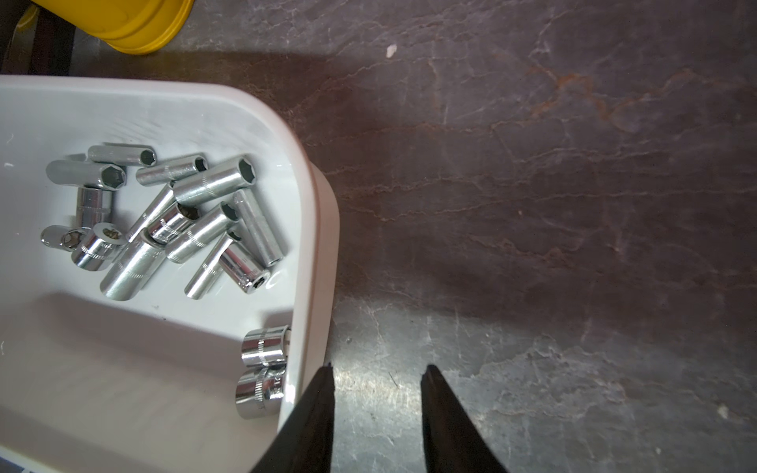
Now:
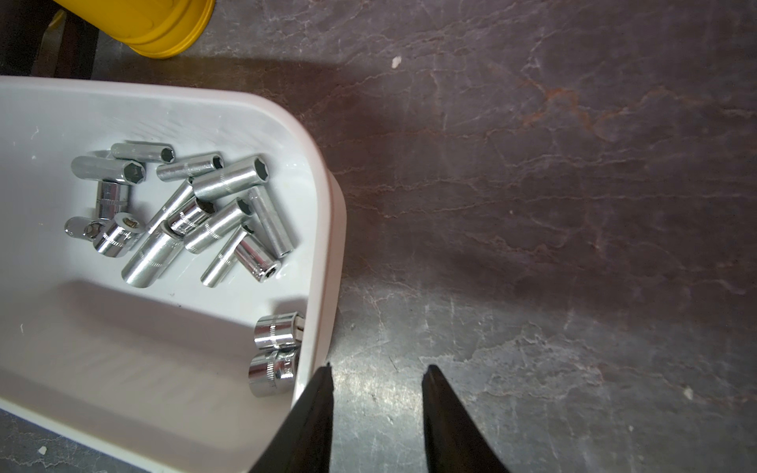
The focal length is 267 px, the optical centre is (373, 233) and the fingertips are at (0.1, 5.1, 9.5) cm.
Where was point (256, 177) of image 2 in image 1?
[241, 179]
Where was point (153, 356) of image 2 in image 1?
[136, 374]
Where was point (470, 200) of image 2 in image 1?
[475, 200]
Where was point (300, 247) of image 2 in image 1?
[290, 255]
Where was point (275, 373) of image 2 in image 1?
[263, 393]
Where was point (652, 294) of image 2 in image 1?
[680, 301]
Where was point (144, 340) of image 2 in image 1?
[127, 356]
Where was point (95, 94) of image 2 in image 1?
[70, 92]
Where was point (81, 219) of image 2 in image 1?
[59, 228]
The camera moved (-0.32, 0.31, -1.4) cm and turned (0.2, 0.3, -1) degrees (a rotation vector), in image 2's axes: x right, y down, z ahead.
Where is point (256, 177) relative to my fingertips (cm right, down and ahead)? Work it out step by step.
Same point in image 1: (241, 179)
Lens distortion: small
Without the rotation = (241, 179) rotated by (-0.2, -0.3, 1) degrees = (240, 178)
Disparity in x = 240 - 256 = -16 px
Pixels from centre = 240 - 373 = -133 px
Depth = (focal length * move right - pixels from centre * move ahead) / disparity = (267 * (-0.32) - (-133) * (-1.4)) / (-16) = (-85.44 - 186.2) / (-16) = -271.64 / (-16) = 17.0 cm
Right of the camera ≈ -7.4 cm
Down from the camera ≈ -3.3 cm
From the fingertips = (right, down, depth) - fingertips = (-7.4, -3.3, 17.0) - (0.1, 5.1, 9.5) = (-7.5, -8.4, 7.5) cm
Would the fingertips close on that exact spot? no
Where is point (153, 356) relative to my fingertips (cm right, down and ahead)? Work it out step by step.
Same point in image 1: (136, 374)
Lens distortion: small
Without the rotation = (136, 374) rotated by (-0.2, -0.3, 1) degrees = (131, 372)
Disparity in x = 131 - 153 = -22 px
Pixels from centre = 131 - 373 = -242 px
Depth = (focal length * move right - pixels from centre * move ahead) / disparity = (267 * (-0.32) - (-242) * (-1.4)) / (-22) = (-85.44 - 338.8) / (-22) = -424.24 / (-22) = 19.3 cm
Right of the camera ≈ -16.0 cm
Down from the camera ≈ 8.4 cm
From the fingertips = (right, down, depth) - fingertips = (-16.0, 8.4, 19.3) - (0.1, 5.1, 9.5) = (-16.1, 3.3, 9.8) cm
Would the fingertips close on that exact spot? no
